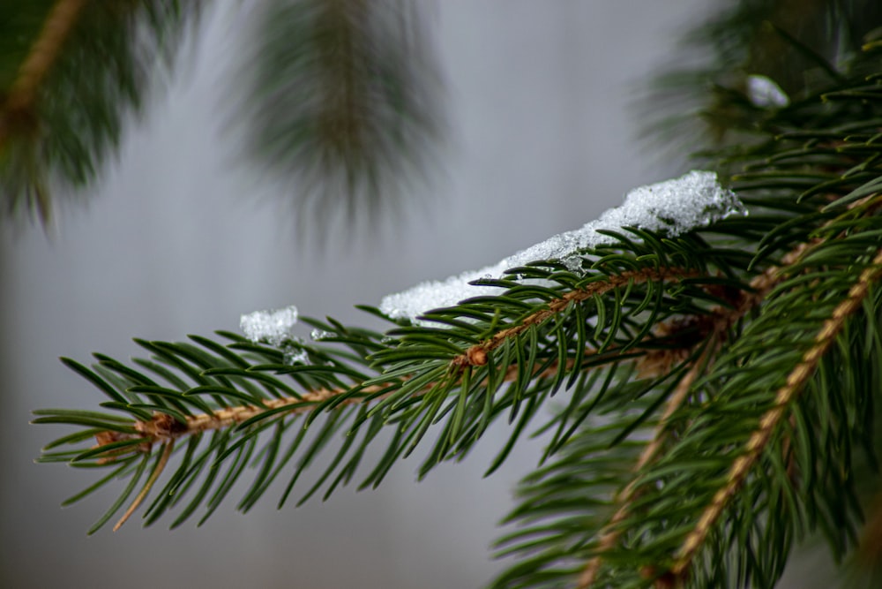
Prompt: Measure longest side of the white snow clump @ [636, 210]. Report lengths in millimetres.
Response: Roughly 94 millimetres at its longest.

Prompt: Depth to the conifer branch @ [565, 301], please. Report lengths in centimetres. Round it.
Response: Looks like 23 centimetres.

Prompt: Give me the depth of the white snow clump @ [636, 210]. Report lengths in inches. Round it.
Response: It's about 10 inches away.

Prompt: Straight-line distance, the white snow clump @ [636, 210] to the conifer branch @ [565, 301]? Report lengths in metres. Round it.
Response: Approximately 0.04 metres.

